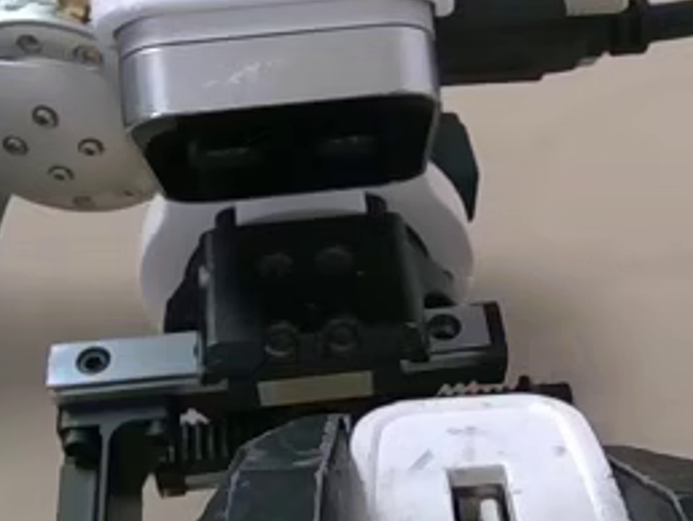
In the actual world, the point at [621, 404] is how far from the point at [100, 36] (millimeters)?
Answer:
159 millimeters.
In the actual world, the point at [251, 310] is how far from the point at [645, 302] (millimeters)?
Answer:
150 millimeters.
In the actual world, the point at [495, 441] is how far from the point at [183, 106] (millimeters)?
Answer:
70 millimeters.
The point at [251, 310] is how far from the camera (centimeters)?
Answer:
17.4 centimeters.
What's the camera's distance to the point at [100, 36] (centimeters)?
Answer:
14.5 centimeters.
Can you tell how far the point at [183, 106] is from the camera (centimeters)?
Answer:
14.1 centimeters.
